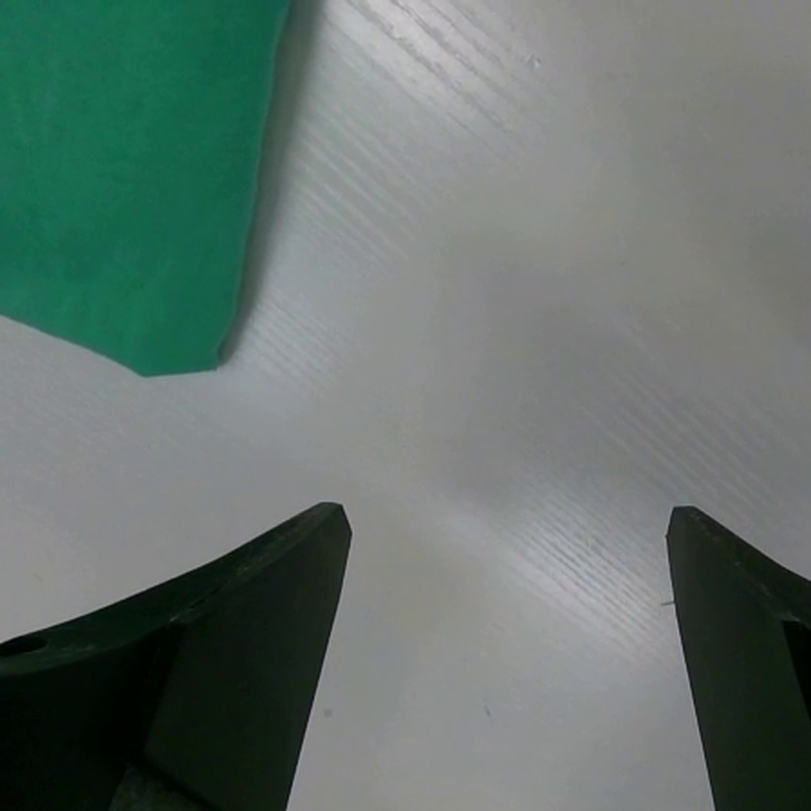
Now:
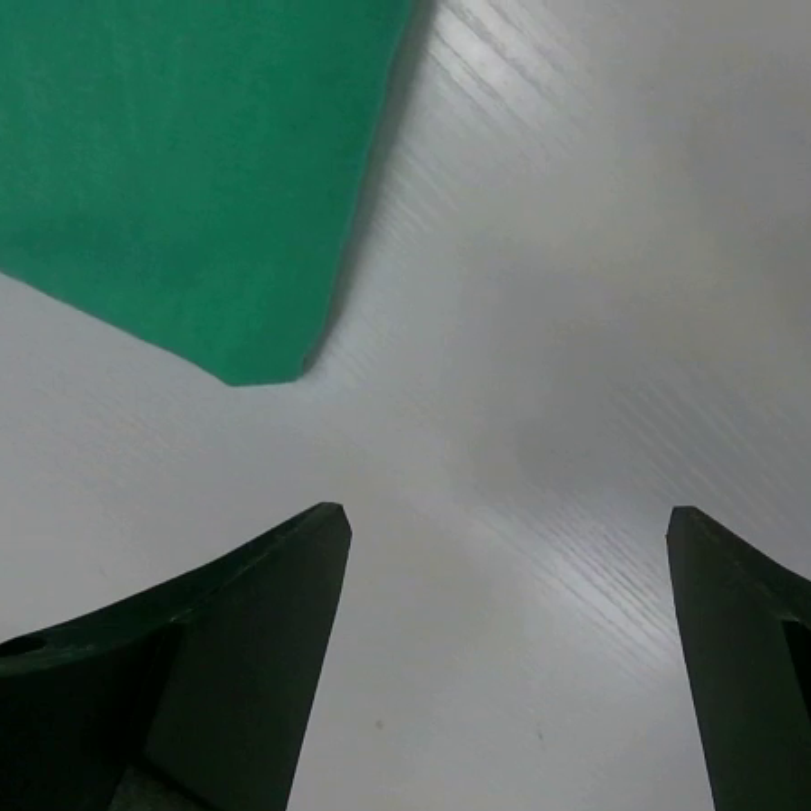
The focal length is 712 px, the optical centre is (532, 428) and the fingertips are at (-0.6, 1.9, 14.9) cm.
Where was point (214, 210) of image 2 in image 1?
[108, 199]
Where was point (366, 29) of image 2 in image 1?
[246, 14]
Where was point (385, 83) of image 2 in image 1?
[273, 68]
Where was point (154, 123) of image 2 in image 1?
[39, 113]
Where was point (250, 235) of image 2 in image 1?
[147, 224]
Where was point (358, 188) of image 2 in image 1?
[256, 176]
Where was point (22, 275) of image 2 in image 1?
out of view
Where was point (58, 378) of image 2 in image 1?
out of view
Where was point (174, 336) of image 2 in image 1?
[81, 329]
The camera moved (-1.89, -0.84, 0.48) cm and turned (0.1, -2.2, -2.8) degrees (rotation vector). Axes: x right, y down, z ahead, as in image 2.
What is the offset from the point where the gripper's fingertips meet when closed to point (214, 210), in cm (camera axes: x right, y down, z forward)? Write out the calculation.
Same point in image 1: (108, 199)
Lens distortion: small
With the camera's turn undone = (108, 199) rotated by (-0.1, 2.2, 2.8) degrees = (156, 186)
Parallax in x = 156 - 214 = -58 px
Pixels from centre = 156 - 532 = -376 px
Depth = (focal length · move right - pixels from centre · move ahead) / parallax = (712 · (-1.89) - (-376) · 0.48) / (-58) = (-1345.68 - (-180.48)) / (-58) = -1165.2 / (-58) = 20.1 cm
Right of the camera = (x - centre x) · depth / focal length = (214 - 532) · 20.1 / 712 = -9.0 cm
Down from the camera = (y - centre y) · depth / focal length = (210 - 428) · 20.1 / 712 = -6.2 cm
Offset = (right, down, depth) - fingertips = (-9.0, -6.2, 20.1) - (-0.6, 1.9, 14.9) = (-8.4, -8.1, 5.2) cm
Would the fingertips close on that exact spot? no
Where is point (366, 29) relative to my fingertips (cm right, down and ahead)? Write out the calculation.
Same point in image 1: (246, 14)
Lens distortion: small
With the camera's turn undone = (246, 14) rotated by (-0.1, 2.2, 2.8) degrees = (298, 9)
Parallax in x = 298 - 366 = -68 px
Pixels from centre = 298 - 532 = -234 px
Depth = (focal length · move right - pixels from centre · move ahead) / parallax = (712 · (-1.89) - (-234) · 0.48) / (-68) = (-1345.68 - (-112.32)) / (-68) = -1233.36 / (-68) = 18.1 cm
Right of the camera = (x - centre x) · depth / focal length = (366 - 532) · 18.1 / 712 = -4.2 cm
Down from the camera = (y - centre y) · depth / focal length = (29 - 428) · 18.1 / 712 = -10.1 cm
Offset = (right, down, depth) - fingertips = (-4.2, -10.1, 18.1) - (-0.6, 1.9, 14.9) = (-3.6, -12.0, 3.2) cm
Would the fingertips close on that exact spot? no
